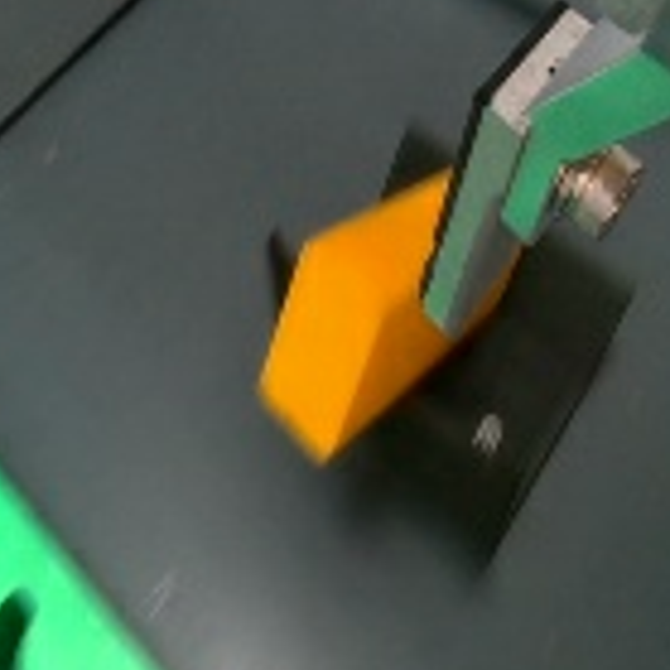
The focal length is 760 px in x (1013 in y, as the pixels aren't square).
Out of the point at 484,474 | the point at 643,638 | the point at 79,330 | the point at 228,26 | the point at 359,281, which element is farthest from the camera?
the point at 228,26

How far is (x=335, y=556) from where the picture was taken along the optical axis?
0.343 m

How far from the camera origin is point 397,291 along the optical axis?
0.242 metres

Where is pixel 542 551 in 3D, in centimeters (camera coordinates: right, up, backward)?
(8.6, -6.8, -34.3)

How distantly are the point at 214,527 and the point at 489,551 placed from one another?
0.119 m

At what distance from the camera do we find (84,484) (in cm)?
35.5

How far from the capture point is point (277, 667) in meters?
0.325

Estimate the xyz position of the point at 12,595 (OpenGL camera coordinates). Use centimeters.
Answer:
(-12.6, -7.7, -28.7)

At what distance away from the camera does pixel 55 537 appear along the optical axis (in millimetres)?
346

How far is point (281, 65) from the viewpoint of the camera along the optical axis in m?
0.452

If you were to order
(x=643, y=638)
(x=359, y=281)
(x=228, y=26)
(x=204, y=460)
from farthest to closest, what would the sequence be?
(x=228, y=26) → (x=204, y=460) → (x=643, y=638) → (x=359, y=281)

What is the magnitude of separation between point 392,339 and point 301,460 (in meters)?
0.120

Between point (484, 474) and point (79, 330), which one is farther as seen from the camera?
point (79, 330)

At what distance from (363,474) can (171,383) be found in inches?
3.95

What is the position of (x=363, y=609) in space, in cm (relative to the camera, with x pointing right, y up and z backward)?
(1.1, -8.7, -33.4)

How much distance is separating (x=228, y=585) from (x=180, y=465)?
4.9 centimetres

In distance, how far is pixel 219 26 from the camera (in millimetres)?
466

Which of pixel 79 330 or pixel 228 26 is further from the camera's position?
pixel 228 26

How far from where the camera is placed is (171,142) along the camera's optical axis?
0.432m

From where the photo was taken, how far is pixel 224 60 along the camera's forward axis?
0.455 meters

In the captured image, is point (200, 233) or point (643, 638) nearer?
point (643, 638)

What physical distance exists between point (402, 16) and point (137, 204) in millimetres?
185

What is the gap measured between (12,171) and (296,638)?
0.263 m
